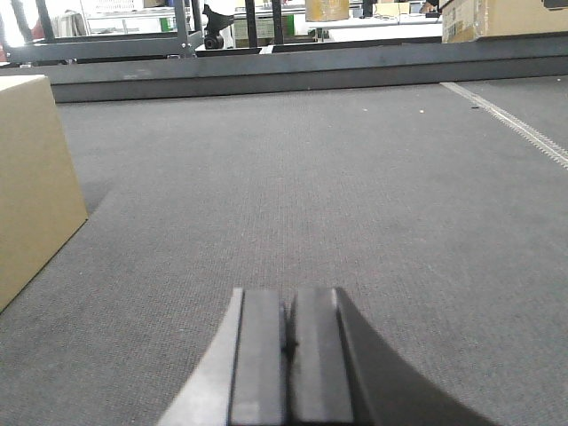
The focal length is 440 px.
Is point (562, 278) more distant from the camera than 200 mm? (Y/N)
Y

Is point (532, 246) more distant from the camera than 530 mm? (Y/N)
N

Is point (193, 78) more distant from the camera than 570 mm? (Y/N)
Y

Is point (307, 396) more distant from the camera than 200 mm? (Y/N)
N

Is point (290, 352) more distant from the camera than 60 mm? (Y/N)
Y

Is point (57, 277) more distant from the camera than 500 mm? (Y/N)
N

